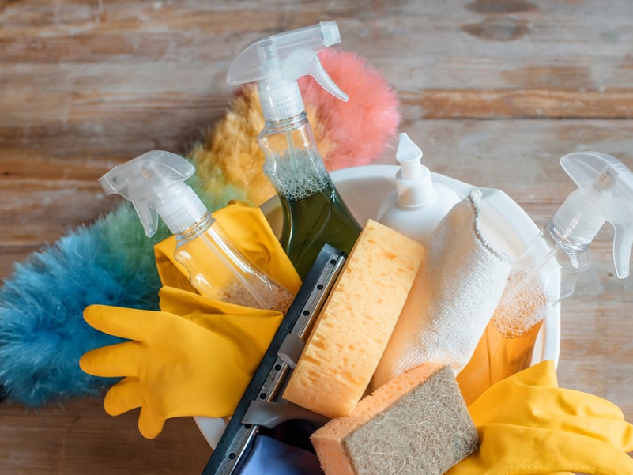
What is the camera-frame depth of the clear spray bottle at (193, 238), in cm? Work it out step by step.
Opposite edges: (139, 155), (285, 313)
Real span across the line of sight ≈ 13.9 cm
Span in pixels = √((285 - 139)² + (313 - 155)²) = 215 px
Focal length ≈ 710 px
Distance from the camera = focal length × real span / span in pixels = 710 × 13.9 / 215 = 45.9 cm
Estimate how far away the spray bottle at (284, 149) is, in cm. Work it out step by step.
Opposite edges: (286, 32), (342, 252)
Real span across the line of sight ≈ 15.6 cm
Span in pixels = √((342 - 286)² + (252 - 32)²) = 227 px
Distance from the camera = focal length × real span / span in pixels = 710 × 15.6 / 227 = 48.8 cm
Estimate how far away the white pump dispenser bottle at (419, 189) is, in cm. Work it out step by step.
Opposite edges: (396, 150), (459, 201)
Real span across the line of sight ≈ 5.6 cm
Span in pixels = √((459 - 396)² + (201 - 150)²) = 81 px
Distance from the camera = focal length × real span / span in pixels = 710 × 5.6 / 81 = 49.1 cm
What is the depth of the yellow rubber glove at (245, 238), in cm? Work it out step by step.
Opposite edges: (155, 257), (291, 264)
Real span across the line of sight ≈ 9.4 cm
Span in pixels = √((291 - 155)² + (264 - 257)²) = 136 px
Distance from the camera = focal length × real span / span in pixels = 710 × 9.4 / 136 = 49.1 cm
